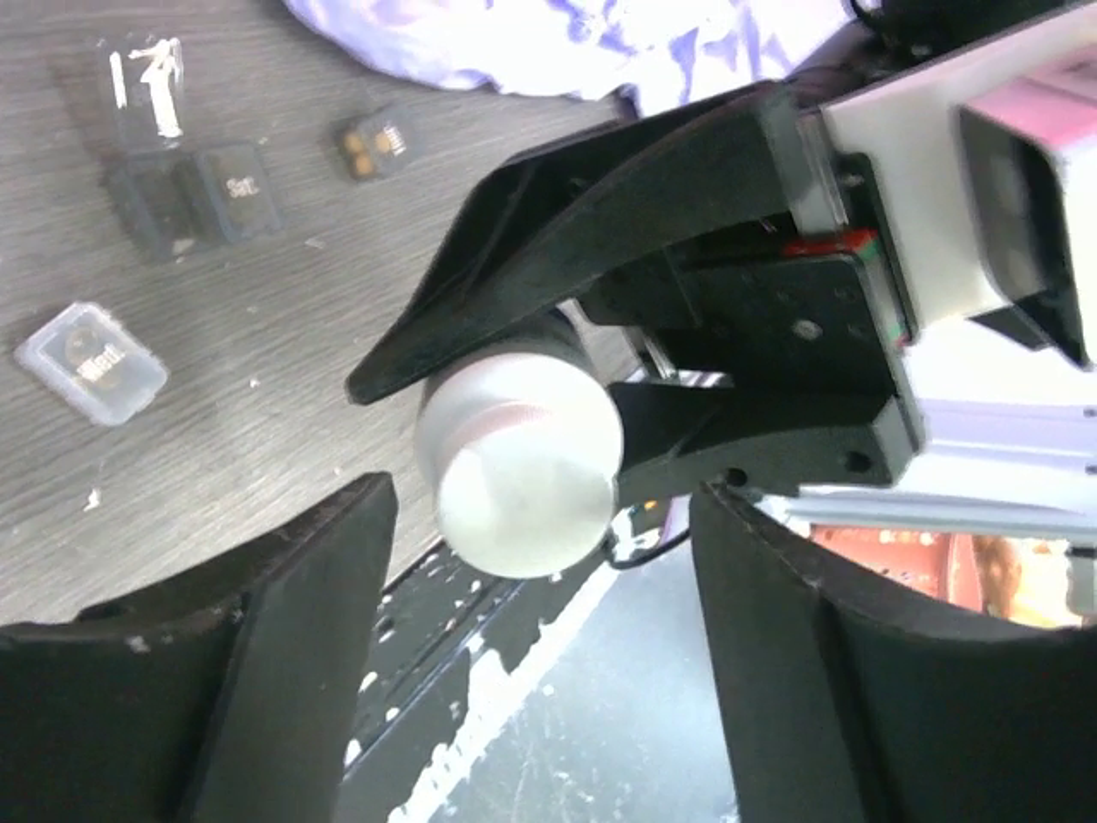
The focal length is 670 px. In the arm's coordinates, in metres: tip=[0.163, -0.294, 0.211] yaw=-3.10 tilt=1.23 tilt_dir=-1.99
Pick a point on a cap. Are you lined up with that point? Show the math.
Cap: at (520, 436)
Spot straight below the gripper: (538, 490)
Gap right in the image ≈ -0.015 m
Gap up in the image ≈ 0.011 m
Image right, in the arm's axes = (cos(yaw), sin(yaw)) = (cos(-3.10), sin(-3.10)) = (-0.999, -0.042)
Image up, in the arm's axes = (-sin(yaw), cos(yaw)) = (0.042, -0.999)
Move = gap right · image right + gap up · image up = -0.015 · (-0.999, -0.042) + 0.011 · (0.042, -0.999) = (0.015, -0.010) m
Target = tip + move = (0.163, -0.294) + (0.015, -0.010) = (0.178, -0.304) m
Distance to move = √(0.015² + (-0.010)²) = 0.018 m
Lined up (within 0.02 m)? 0.018 < 0.02, so yes
